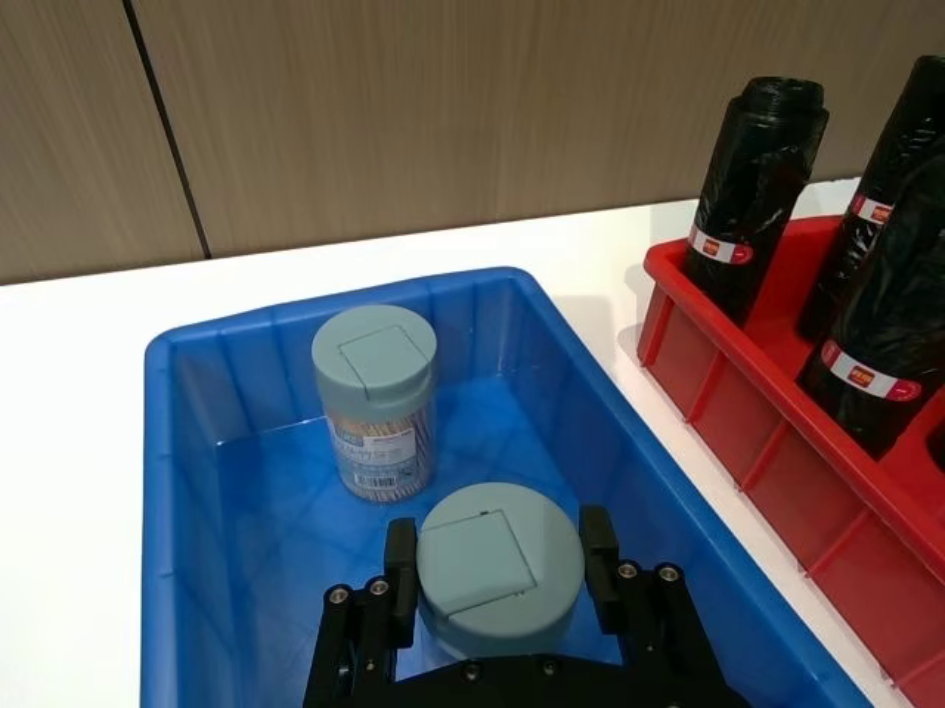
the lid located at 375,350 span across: 4 centimetres.
